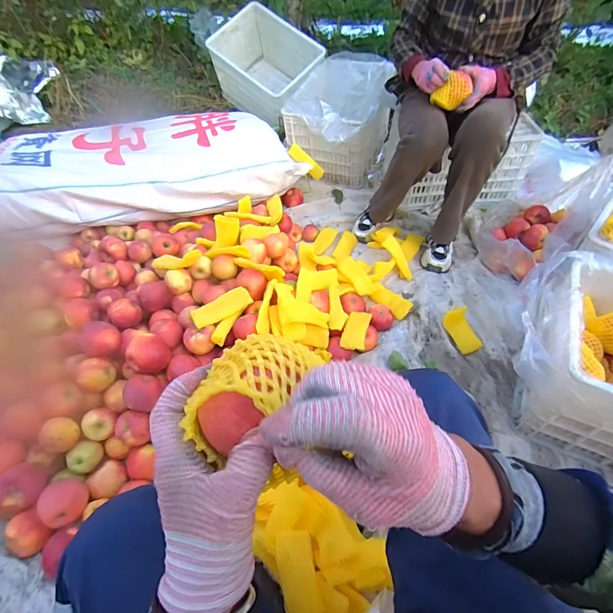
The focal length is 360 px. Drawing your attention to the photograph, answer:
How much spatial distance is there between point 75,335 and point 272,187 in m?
0.807

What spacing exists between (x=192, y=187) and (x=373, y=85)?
0.929 meters

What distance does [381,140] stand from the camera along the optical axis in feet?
5.361

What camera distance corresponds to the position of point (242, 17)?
1.669 metres

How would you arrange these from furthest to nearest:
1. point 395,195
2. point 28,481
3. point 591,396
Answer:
point 395,195, point 28,481, point 591,396

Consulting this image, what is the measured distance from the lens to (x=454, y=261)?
1.321 metres

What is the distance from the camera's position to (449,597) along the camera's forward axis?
37.6cm

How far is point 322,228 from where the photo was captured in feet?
4.614

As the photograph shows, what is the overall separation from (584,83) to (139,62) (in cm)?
249.5

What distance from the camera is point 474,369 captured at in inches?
38.85

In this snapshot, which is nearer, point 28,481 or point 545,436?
point 28,481

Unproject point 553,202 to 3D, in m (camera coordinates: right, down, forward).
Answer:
(0.997, -0.420, 1.443)

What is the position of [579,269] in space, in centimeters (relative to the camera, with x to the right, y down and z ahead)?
(64.6, -8.9, 84.6)

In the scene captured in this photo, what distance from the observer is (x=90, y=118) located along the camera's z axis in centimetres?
191.9

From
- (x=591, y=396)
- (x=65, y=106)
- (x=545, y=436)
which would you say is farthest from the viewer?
(x=65, y=106)

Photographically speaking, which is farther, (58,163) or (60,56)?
(60,56)

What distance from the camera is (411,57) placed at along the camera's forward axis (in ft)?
3.550

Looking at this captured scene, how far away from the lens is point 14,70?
1709 mm

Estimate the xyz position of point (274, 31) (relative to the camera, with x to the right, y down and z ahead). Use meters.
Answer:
(-0.155, -1.317, 1.713)

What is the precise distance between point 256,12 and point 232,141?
2.799 feet

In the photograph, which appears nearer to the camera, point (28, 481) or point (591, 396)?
point (591, 396)

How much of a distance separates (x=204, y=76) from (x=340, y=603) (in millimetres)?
2319

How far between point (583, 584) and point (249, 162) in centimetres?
133.4
